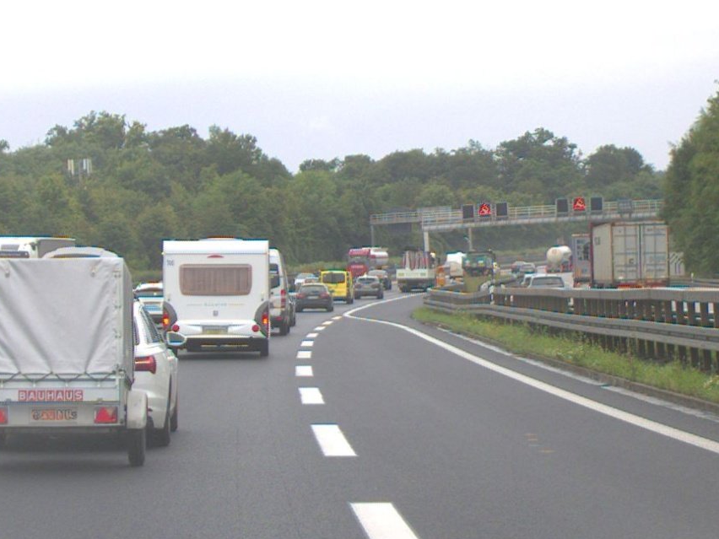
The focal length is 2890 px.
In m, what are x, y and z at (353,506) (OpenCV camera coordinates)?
(-0.05, 1.65, 20.28)

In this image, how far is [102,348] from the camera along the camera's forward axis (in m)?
23.7

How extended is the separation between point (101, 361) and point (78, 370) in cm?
21

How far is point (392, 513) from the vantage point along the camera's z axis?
19682mm

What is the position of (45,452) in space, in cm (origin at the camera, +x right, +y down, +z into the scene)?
(-258, 150, 2369)

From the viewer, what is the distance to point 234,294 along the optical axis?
6129cm

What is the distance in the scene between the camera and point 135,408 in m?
23.7

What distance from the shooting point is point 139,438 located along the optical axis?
24276 millimetres

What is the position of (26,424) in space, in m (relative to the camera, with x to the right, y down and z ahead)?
(-2.75, 1.28, 23.79)

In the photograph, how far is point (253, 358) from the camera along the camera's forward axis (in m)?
61.2

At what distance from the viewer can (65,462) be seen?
23.7 m

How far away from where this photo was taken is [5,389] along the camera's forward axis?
77.7ft

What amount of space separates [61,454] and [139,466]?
35.4 inches

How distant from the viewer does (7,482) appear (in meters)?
22.8
